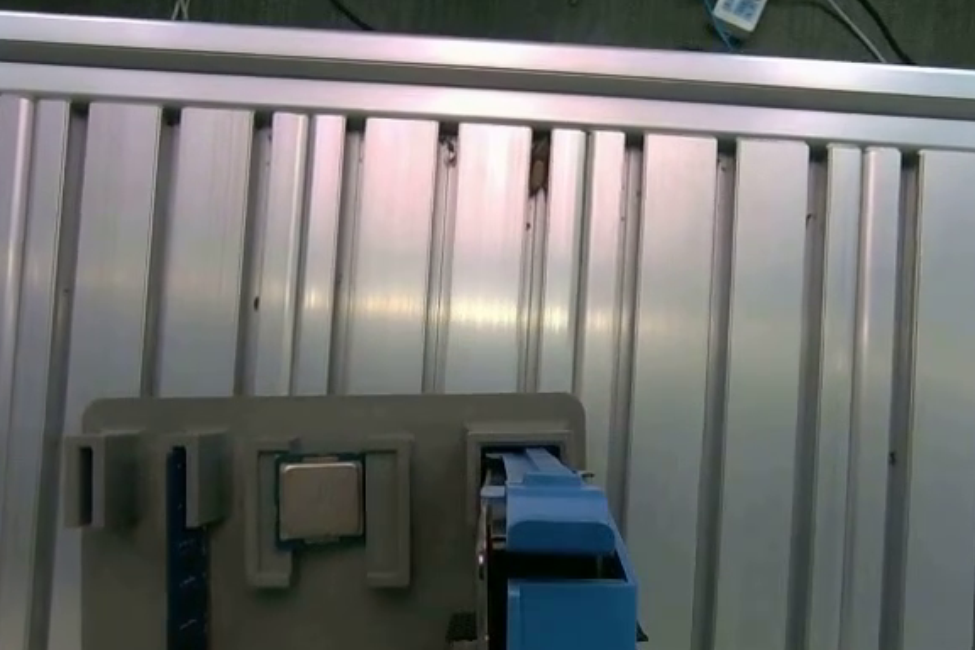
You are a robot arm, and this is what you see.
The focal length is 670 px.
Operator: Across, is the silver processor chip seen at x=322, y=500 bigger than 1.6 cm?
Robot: Yes
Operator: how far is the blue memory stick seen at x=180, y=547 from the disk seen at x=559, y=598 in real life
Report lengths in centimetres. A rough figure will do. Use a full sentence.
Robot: A straight line from the disk seen at x=559, y=598 to the blue memory stick seen at x=180, y=547 would be 19 cm long.
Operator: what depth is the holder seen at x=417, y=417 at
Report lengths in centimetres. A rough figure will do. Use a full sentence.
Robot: The range from the camera to the holder seen at x=417, y=417 is 27 cm.
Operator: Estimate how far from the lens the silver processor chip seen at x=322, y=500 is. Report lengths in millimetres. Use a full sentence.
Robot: The estimated depth of the silver processor chip seen at x=322, y=500 from the camera is 266 mm.
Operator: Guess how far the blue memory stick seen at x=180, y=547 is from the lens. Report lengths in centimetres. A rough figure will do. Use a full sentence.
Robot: From the viewpoint of this photo, the blue memory stick seen at x=180, y=547 is 25 cm away.
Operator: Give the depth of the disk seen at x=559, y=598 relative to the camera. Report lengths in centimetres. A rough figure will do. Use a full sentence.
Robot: The disk seen at x=559, y=598 has a depth from the camera of 11 cm.
